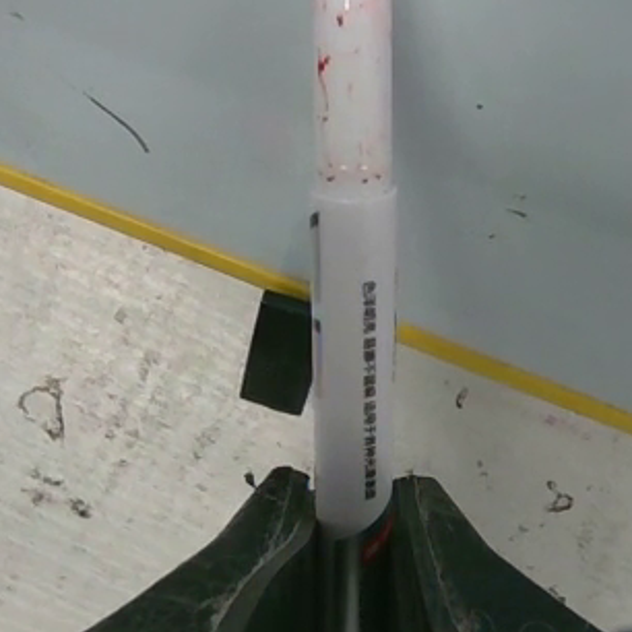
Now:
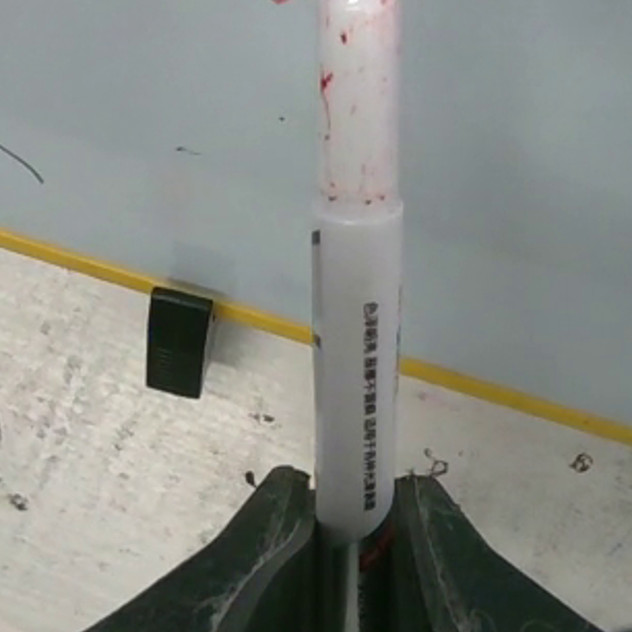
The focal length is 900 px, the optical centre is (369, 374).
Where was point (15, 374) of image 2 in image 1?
[83, 366]
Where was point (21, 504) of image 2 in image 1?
[84, 511]
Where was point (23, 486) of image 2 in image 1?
[87, 491]
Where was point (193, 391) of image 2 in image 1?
[295, 408]
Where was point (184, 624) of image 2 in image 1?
on the gripper
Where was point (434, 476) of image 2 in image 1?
[556, 511]
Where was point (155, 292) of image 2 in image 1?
[265, 297]
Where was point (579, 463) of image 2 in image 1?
out of view
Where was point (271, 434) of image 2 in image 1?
hidden
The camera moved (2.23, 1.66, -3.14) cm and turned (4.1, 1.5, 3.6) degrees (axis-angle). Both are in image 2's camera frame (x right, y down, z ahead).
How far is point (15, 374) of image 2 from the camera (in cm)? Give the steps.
Match in image 1: (83, 366)
Lens distortion: small
Corrected for the turn = (83, 366) rotated by (-4.1, -1.5, -3.6) degrees = (58, 450)
Shift in y = 450 − 374 = 76 px
Pixels from centre = 450 − 374 = 76 px
Depth = (focal length × move down − pixels from centre × move ahead) / shift = (900 × 1.66 − 76 × (-3.14)) / 76 = (1494 − (-238.64)) / 76 = 1732.64 / 76 = 22.8 cm
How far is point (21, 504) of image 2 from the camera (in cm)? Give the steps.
Match in image 1: (84, 511)
Lens distortion: small
Corrected for the turn = (84, 511) rotated by (-4.1, -1.5, -3.6) degrees = (65, 598)
Shift in y = 598 − 504 = 94 px
Pixels from centre = 598 − 374 = 224 px
Depth = (focal length × move down − pixels from centre × move ahead) / shift = (900 × 1.66 − 224 × (-3.14)) / 94 = (1494 − (-703.36)) / 94 = 2197.36 / 94 = 23.4 cm
